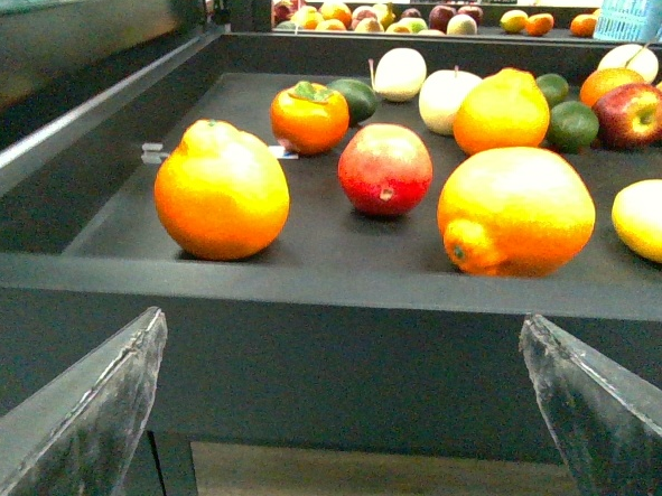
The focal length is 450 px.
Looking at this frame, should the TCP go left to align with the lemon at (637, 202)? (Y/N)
N
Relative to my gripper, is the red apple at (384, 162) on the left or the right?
To line up with the red apple at (384, 162), the gripper must shift right.
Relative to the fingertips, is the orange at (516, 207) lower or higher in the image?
In the image, the orange at (516, 207) appears higher than the fingertips.
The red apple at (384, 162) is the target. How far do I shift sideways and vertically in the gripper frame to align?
To center the red apple at (384, 162) on the tool axis, the gripper moves 5.4 centimetres to the right and 5.4 centimetres down.
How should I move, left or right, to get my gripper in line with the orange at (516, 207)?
Relative to the gripper, the orange at (516, 207) is on the right.
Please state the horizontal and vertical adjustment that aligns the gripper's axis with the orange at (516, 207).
The in-plane displacement from the gripper axis to the orange at (516, 207) amounts to 11.2 centimetres to the right and 4.4 centimetres down.
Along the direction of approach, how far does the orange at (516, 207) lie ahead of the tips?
Counting only the direction the gripper points, the orange at (516, 207) is ahead of the jaw tips by 14.6 centimetres.
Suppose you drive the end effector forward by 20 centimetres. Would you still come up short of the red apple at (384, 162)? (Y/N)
Y
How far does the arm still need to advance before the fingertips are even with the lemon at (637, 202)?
Measured along the approach axis, the fingertips are short of the lemon at (637, 202) by 19.8 centimetres.
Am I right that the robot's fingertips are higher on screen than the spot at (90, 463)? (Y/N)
Y.
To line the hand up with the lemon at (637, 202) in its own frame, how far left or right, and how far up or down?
The sideways and vertical offset from the gripper's axis to the lemon at (637, 202) is 22.4 centimetres to the right and 6.6 centimetres down.
